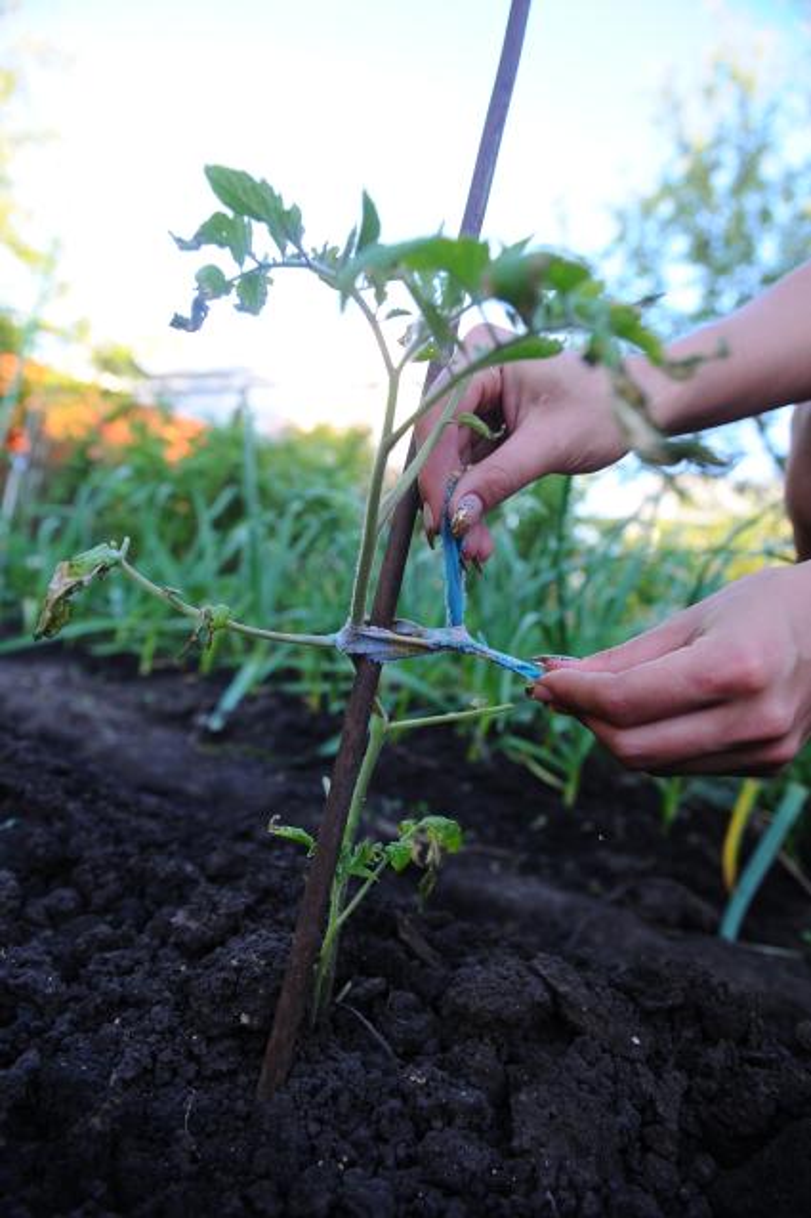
is the green leaf at (422,260) nearer to camera compared to the green stalk at (340,875)
Reply YES or NO.
YES

is the blue plastic tie at (434,636) nearer to camera compared to the spot at pixel (655,1024)
Reply YES or NO.
YES

Tell me the distance between the camera and the spot at pixel (567,403).
60.6 cm

For this image, determine the depth of the spot at pixel (21,1012).
63.9 cm

Let me know the depth of the spot at pixel (319,1043).
63.6 cm

